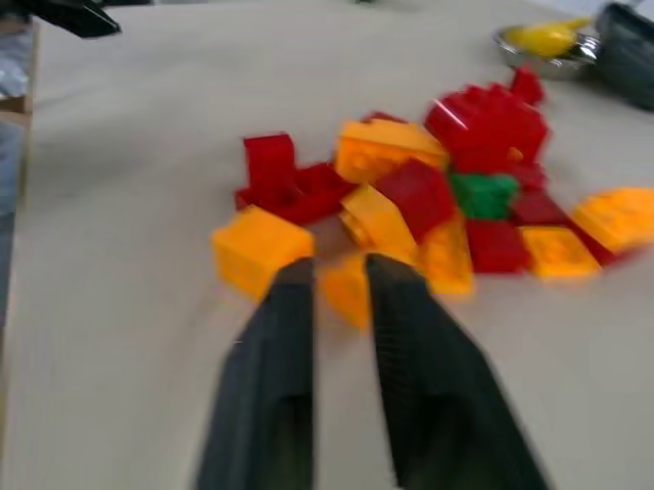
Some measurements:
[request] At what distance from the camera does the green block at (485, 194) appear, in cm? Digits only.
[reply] 22.4
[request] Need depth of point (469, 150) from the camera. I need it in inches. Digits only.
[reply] 9.0
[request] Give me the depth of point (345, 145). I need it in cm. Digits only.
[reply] 23.0
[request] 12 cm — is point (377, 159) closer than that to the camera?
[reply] No
